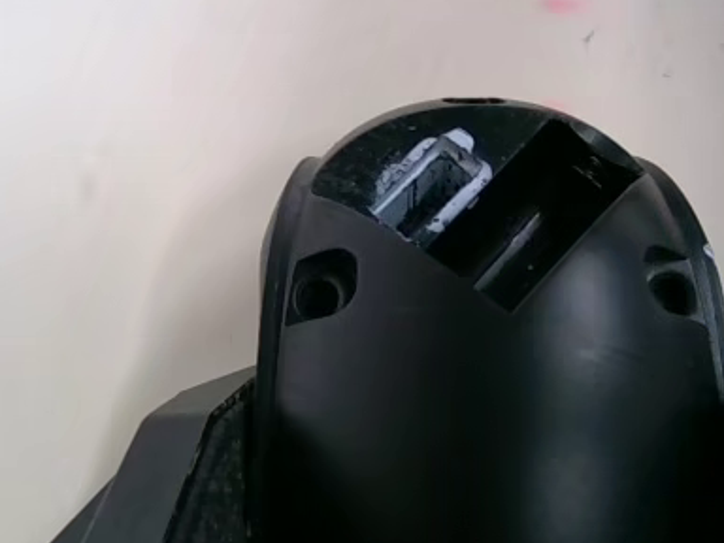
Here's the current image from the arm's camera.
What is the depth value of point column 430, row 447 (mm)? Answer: The depth is 76 millimeters.
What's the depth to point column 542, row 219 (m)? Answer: Estimated at 0.093 meters.
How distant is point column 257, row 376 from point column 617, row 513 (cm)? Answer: The distance is about 4.1 centimeters.
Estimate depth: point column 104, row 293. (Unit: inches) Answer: Estimated at 5.7 inches.
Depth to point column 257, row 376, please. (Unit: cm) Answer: Estimated at 8.2 centimeters.
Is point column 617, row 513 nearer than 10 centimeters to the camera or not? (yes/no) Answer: Yes.
